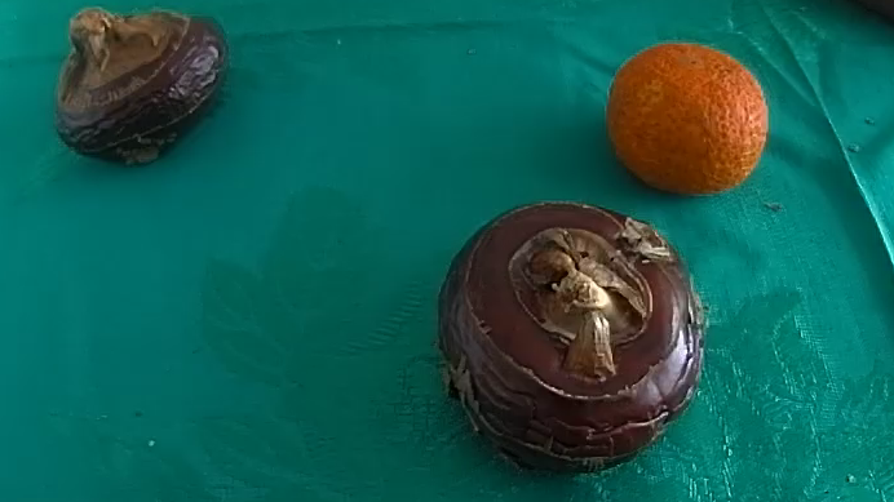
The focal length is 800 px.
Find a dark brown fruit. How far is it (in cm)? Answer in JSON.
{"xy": [567, 321], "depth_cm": 11.2}
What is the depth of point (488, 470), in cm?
12.3
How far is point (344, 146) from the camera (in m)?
0.166
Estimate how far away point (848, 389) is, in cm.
13.1
